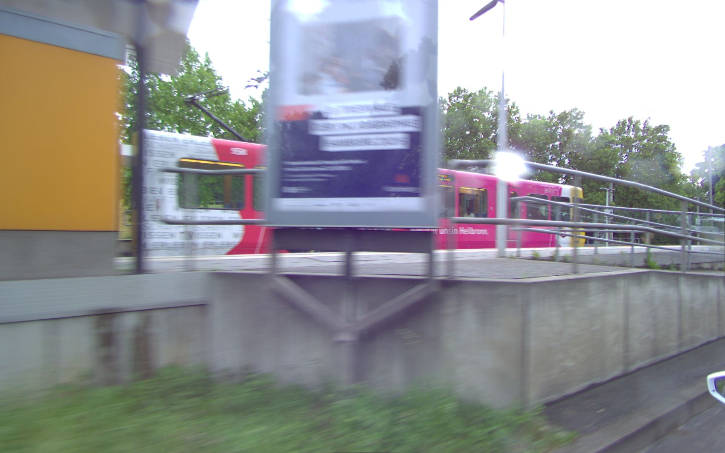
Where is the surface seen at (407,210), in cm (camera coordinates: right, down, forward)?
(31, -13, 272)

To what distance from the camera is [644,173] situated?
4059 centimetres

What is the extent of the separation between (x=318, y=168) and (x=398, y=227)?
750mm

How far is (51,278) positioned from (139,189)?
0.88 metres

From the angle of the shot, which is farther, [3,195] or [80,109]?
[80,109]

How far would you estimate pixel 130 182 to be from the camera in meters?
3.08

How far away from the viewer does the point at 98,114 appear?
9.72 ft

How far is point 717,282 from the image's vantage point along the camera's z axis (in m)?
4.90

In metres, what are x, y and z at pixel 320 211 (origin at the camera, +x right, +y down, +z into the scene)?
(-0.34, -0.13, 2.82)

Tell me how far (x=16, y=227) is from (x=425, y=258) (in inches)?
118

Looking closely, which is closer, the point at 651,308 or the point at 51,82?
the point at 51,82

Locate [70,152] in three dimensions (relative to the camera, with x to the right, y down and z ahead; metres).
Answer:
(-2.26, -0.56, 2.85)

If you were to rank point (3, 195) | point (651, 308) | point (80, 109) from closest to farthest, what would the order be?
point (3, 195) → point (80, 109) → point (651, 308)

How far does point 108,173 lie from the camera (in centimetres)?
300

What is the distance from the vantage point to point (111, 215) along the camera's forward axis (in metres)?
3.01

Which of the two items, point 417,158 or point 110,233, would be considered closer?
point 417,158

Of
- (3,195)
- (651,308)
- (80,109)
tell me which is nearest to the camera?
(3,195)

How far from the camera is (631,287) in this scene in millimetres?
3600

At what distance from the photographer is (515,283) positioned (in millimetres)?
2743

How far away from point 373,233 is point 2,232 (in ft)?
8.72

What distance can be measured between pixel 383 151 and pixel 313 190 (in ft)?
2.00

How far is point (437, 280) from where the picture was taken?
281 centimetres

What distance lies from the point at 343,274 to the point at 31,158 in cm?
245
